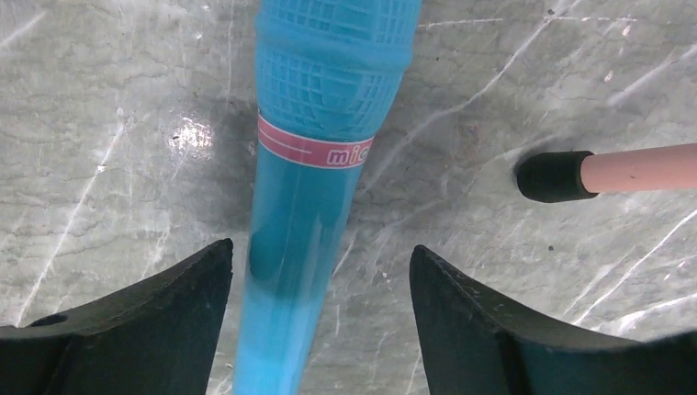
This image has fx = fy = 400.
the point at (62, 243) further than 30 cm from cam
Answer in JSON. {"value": false}
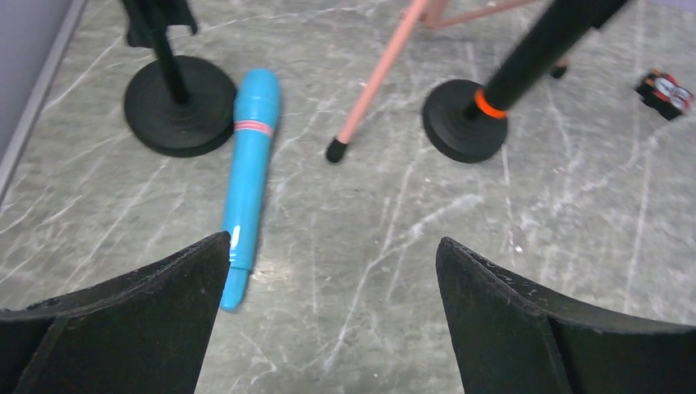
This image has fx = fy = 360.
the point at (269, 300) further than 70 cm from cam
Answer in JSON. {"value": false}
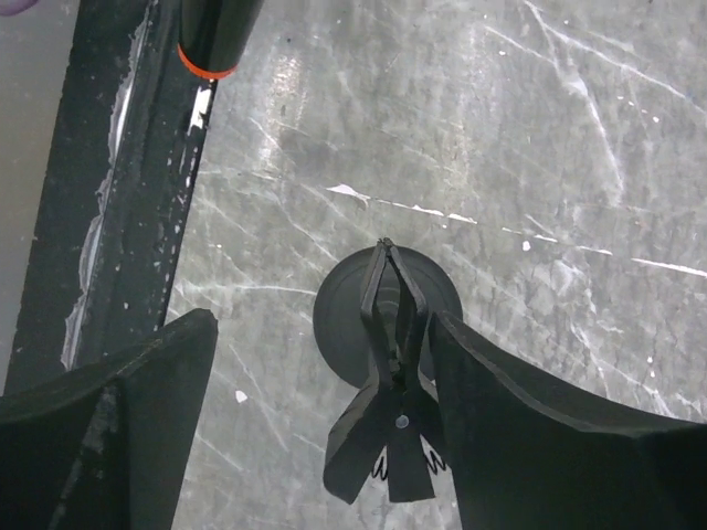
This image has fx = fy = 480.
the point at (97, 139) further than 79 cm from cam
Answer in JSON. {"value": false}
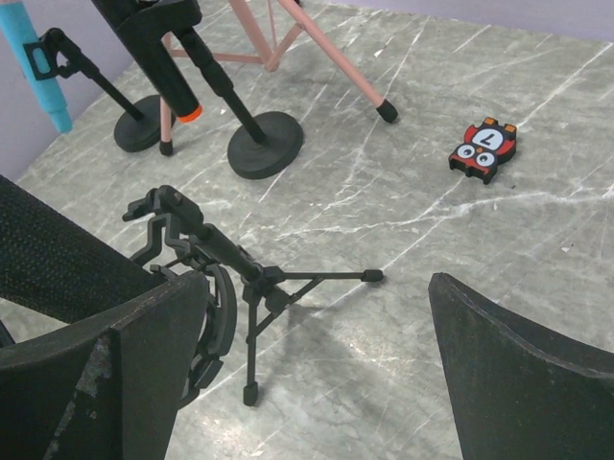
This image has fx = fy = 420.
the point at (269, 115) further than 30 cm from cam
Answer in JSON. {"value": true}
